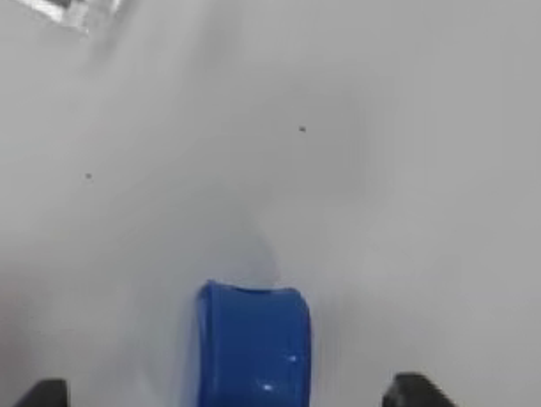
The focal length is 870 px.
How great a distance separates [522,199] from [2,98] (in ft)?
0.35

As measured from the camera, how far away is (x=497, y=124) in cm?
17.9

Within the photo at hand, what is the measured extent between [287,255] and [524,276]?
0.164ft

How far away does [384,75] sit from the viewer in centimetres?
17.5

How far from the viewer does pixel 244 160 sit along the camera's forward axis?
172 mm

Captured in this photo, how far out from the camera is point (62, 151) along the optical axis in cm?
16.7

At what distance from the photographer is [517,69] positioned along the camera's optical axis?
17.9 cm

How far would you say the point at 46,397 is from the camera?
10.8 centimetres

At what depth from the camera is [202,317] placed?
151 millimetres

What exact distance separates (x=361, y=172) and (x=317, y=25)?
3.0 centimetres

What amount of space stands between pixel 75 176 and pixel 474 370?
0.09 meters

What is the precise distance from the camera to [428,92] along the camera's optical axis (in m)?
0.18

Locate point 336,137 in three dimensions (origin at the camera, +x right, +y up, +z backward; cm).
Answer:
(1.3, 1.3, -17.5)

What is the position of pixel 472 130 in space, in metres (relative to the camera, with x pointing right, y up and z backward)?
(0.041, 0.015, -0.179)

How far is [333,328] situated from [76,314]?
5.2cm

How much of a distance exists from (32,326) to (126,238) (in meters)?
0.03

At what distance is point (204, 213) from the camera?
0.17 m

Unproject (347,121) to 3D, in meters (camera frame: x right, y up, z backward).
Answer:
(0.015, 0.016, -0.175)
